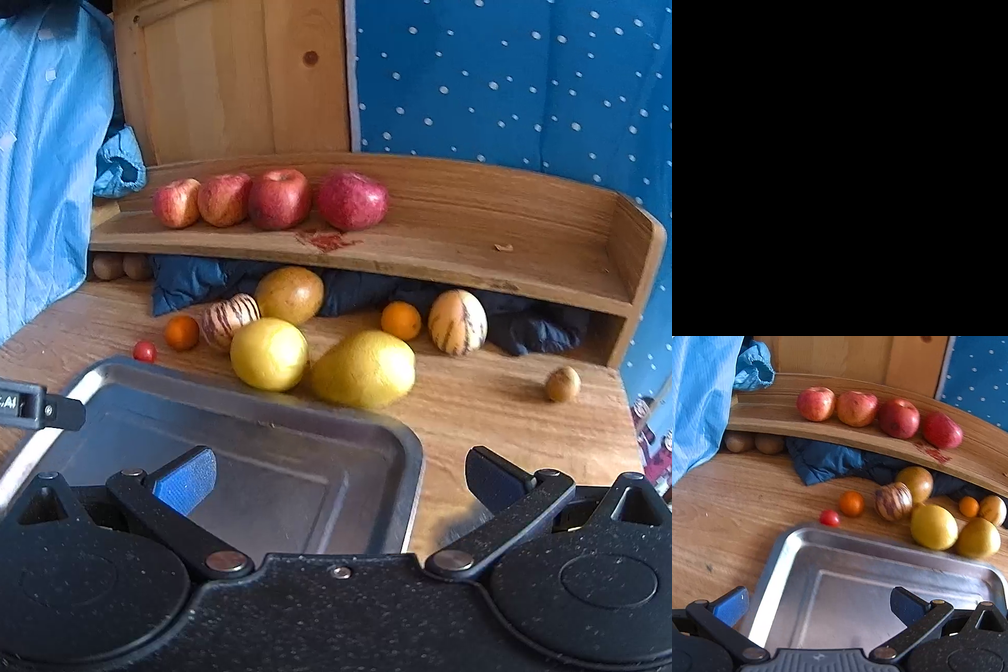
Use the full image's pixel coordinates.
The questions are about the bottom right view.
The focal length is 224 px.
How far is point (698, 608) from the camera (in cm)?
8.4
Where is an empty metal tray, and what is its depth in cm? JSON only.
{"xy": [878, 544], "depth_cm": 24.6}
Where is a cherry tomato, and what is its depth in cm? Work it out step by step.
Location: (829, 518)
Opposite edges: (819, 516), (839, 519)
Apparent span = √((839 - 819)² + (519 - 516)²) = 20 px
Real span ≈ 2.3 cm
Depth = focal length · real span / apparent span = 224 · 2.3 / 20 = 25.8 cm
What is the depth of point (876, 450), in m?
0.298
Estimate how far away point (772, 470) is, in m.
0.347
